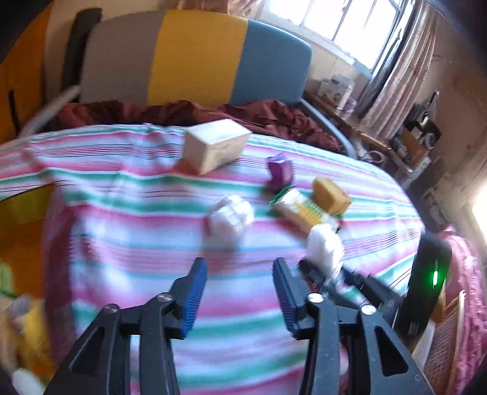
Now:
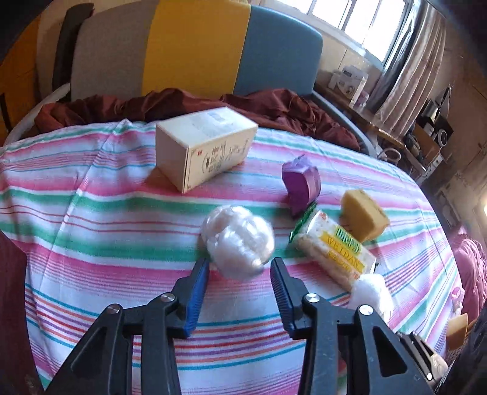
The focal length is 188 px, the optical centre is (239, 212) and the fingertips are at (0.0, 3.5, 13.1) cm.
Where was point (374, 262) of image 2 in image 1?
[336, 226]
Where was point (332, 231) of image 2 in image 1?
[301, 202]
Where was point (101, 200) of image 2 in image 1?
[140, 178]
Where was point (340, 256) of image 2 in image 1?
[306, 217]
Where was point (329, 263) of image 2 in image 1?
[298, 221]
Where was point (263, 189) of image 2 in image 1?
[254, 176]
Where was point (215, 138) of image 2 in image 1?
[223, 140]
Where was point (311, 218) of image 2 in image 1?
[286, 192]
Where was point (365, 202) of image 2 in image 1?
[329, 184]
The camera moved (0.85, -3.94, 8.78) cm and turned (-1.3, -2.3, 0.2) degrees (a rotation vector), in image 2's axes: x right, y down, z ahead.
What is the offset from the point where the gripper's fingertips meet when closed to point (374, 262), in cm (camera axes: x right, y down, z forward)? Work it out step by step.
Match in image 1: (336, 226)
Lens distortion: too large to triangulate
Depth by eye ≈ 15.7 cm
Right of the camera ≈ 14.6 cm
Down from the camera ≈ 5.4 cm
Offset = (right, down, depth) - fingertips = (14.6, 5.4, 15.7) - (0.0, 3.5, 13.1) = (14.6, 1.9, 2.6) cm
Between the fingers? no
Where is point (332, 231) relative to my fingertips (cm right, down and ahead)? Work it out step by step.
Match in image 1: (301, 202)
Lens distortion: too large to triangulate
Depth by eye ≈ 16.5 cm
Right of the camera ≈ 9.0 cm
Down from the camera ≈ 1.9 cm
Offset = (right, down, depth) - fingertips = (9.0, 1.9, 16.5) - (0.0, 3.5, 13.1) = (9.0, -1.6, 3.4) cm
Between the fingers? no
